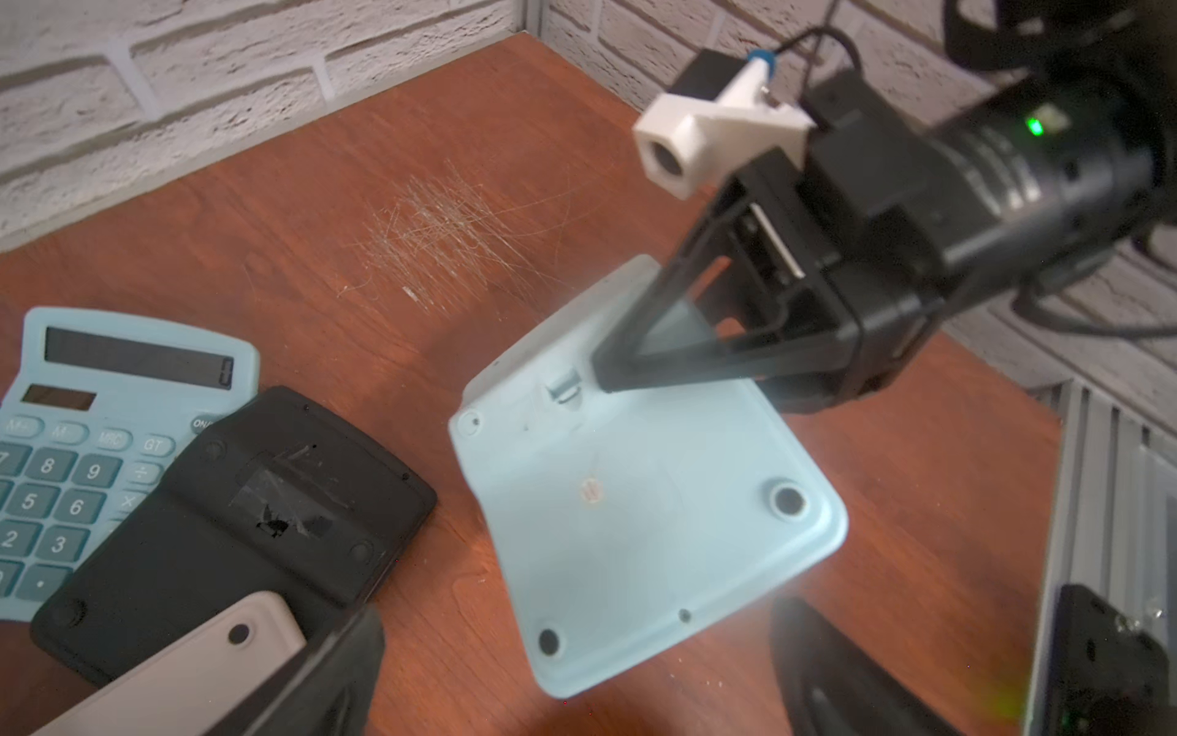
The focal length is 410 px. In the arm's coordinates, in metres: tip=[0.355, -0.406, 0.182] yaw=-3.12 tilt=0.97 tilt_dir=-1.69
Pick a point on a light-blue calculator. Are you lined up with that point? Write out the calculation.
Light-blue calculator: at (124, 381)
Where the gripper would land if lowered straight down: (548, 613)
Offset right in the picture ≈ -0.227 m
Offset up in the picture ≈ 0.107 m
Picture right, in the arm's axes = (cos(yaw), sin(yaw)) = (cos(-3.12), sin(-3.12)) = (-1.000, -0.022)
Picture up, in the arm's axes = (-sin(yaw), cos(yaw)) = (0.022, -1.000)
Move = offset right × picture right + offset up × picture up = -0.227 × (-1.000, -0.022) + 0.107 × (0.022, -1.000) = (0.229, -0.102) m
Goal = tip + move = (0.355, -0.406) + (0.229, -0.102) = (0.584, -0.508) m
Distance to move = √(0.229² + (-0.102)²) = 0.251 m
Lined up (within 0.02 m)? 0.251 ≥ 0.02, so no
